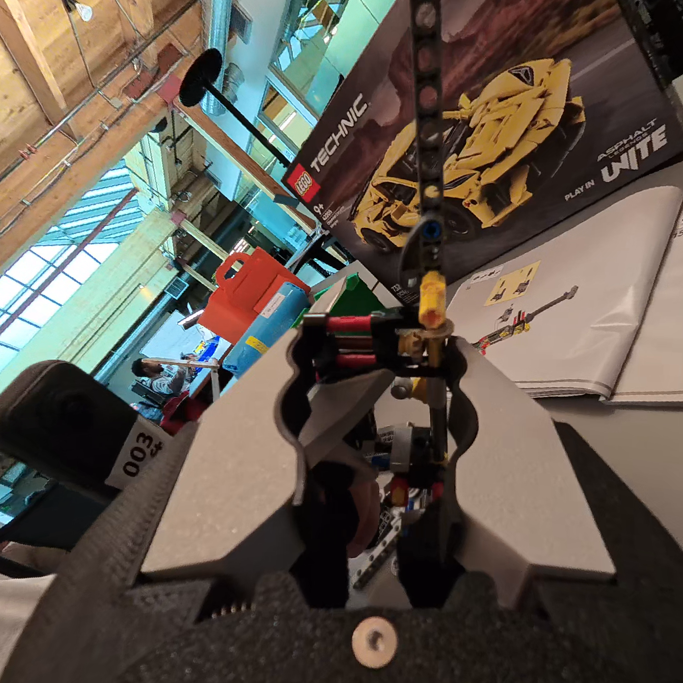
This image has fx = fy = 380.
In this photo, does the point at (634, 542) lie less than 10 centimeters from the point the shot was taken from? Yep
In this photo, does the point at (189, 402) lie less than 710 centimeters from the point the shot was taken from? Yep
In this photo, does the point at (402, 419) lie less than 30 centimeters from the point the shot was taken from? Nope
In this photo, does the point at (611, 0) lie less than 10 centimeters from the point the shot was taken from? Nope
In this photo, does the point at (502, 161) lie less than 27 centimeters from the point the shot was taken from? Nope
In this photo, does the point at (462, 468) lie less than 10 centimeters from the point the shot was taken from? Yep
